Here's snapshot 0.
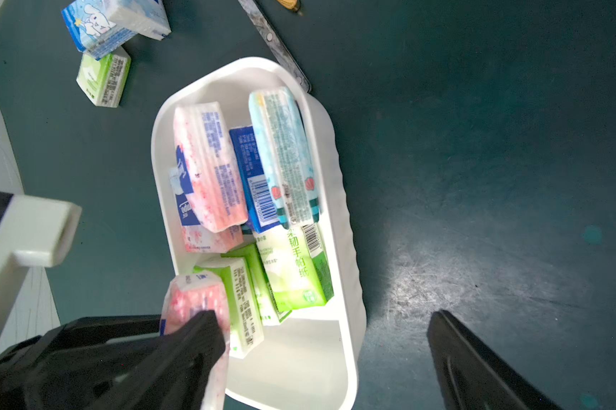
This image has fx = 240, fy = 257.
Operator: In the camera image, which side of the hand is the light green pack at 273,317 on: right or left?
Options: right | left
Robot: left
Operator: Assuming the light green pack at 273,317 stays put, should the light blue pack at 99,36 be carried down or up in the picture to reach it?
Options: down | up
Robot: down
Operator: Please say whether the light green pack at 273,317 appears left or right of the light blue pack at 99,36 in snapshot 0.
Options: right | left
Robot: right
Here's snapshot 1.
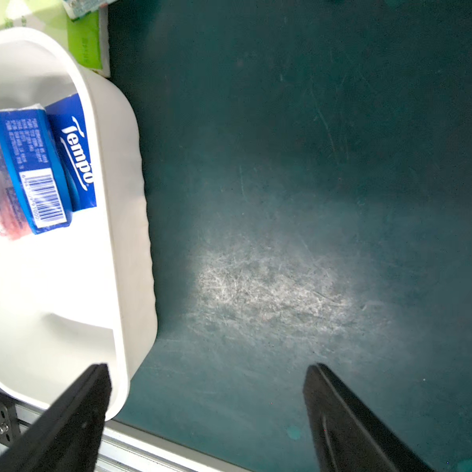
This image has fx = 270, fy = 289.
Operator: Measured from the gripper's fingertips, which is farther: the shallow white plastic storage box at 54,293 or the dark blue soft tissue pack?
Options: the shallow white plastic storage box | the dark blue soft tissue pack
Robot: the shallow white plastic storage box
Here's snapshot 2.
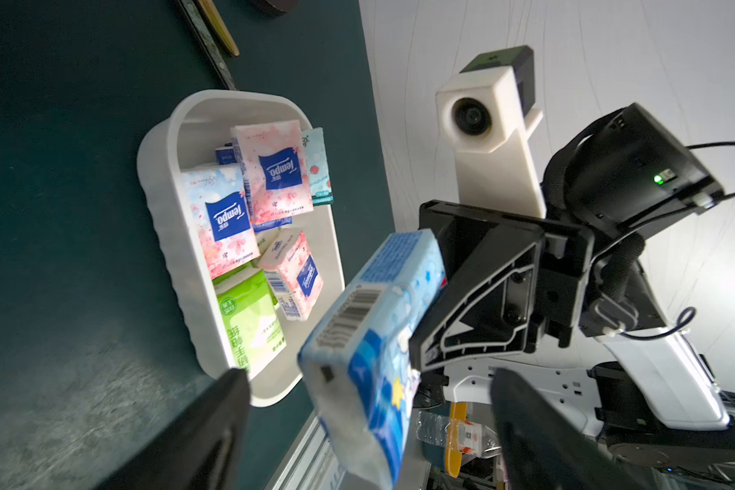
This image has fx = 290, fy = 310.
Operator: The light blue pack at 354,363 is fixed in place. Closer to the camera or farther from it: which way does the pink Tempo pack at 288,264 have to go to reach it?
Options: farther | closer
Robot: closer
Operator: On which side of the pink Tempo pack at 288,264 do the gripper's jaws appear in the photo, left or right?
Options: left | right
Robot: right
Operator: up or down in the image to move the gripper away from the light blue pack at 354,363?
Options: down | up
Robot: down
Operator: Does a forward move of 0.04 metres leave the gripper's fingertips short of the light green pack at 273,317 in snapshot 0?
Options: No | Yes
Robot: Yes
